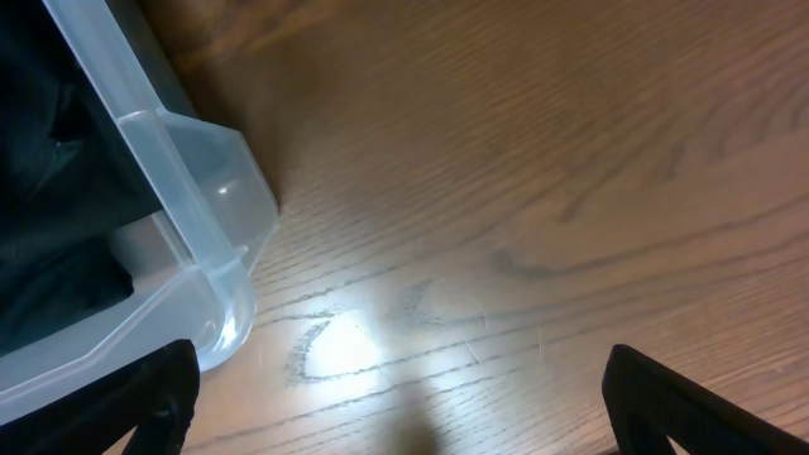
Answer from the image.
Operator: In a straight line, how far is the dark cloth near [73, 185] from the fingertips, in centimeters?
Robot: approx. 19.4 cm
